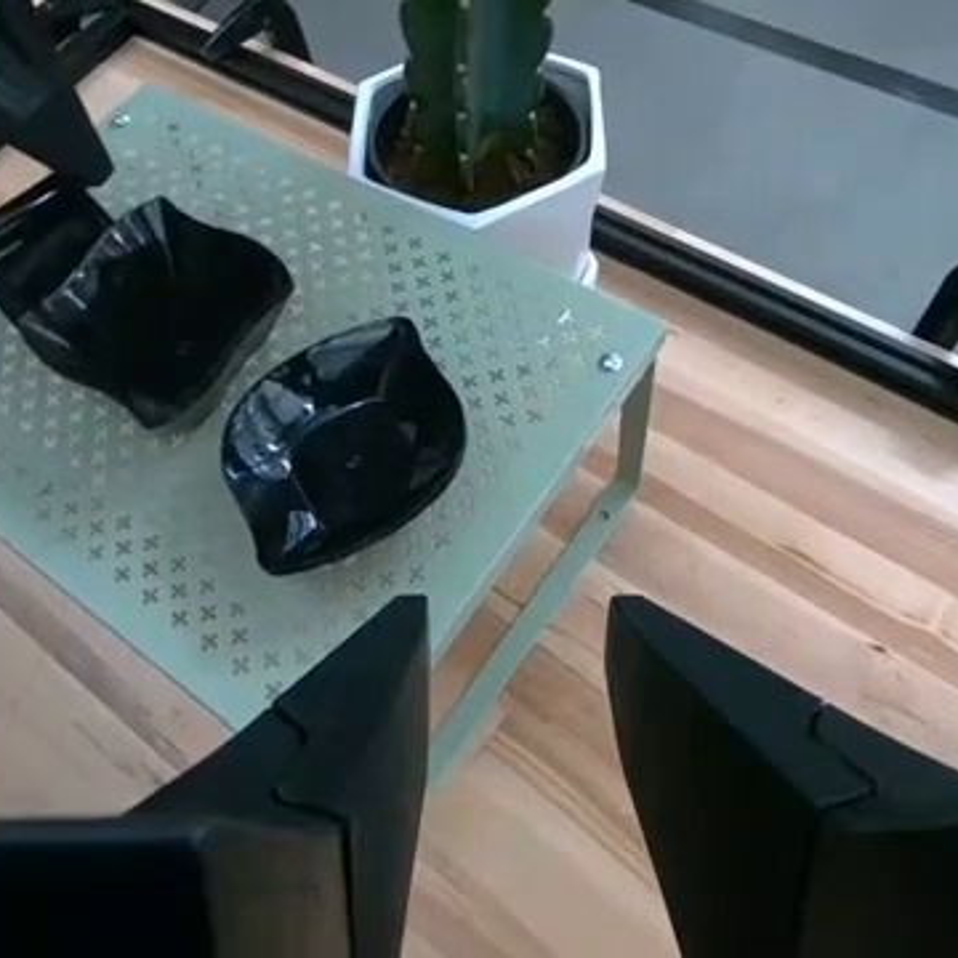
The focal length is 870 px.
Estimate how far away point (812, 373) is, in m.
0.51
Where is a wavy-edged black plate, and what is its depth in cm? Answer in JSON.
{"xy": [344, 429], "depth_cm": 32.4}
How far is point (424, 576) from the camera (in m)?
0.32
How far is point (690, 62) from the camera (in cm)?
185.9
